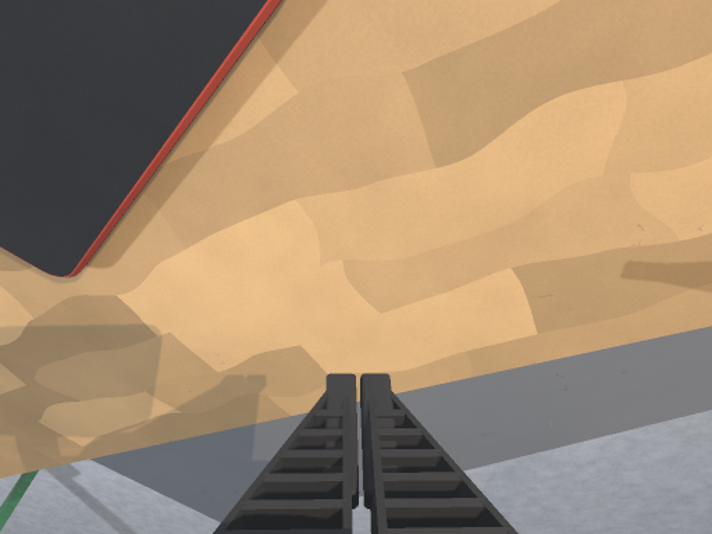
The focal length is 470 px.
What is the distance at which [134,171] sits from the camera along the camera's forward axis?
0.130m

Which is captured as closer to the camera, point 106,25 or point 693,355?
point 106,25

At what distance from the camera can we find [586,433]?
0.675ft

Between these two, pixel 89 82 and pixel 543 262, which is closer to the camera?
pixel 89 82

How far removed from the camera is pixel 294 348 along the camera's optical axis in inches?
7.41

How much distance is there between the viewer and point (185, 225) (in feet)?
0.499

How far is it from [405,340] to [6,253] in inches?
5.93

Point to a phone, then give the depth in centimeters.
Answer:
(100, 109), 11.9 centimeters

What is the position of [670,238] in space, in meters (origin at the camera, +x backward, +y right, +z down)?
(-0.135, 0.092, -0.008)

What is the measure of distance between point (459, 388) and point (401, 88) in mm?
128

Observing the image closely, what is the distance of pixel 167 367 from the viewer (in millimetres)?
207

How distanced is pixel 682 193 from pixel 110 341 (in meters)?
0.213

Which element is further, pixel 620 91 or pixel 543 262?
pixel 543 262

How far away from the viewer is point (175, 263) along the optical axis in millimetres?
164

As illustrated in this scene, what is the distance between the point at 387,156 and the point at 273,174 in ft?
0.111

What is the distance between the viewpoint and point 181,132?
0.122 metres

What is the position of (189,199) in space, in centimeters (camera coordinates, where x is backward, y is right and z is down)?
(-14.5, -5.2, -2.1)

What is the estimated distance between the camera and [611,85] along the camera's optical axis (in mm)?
110
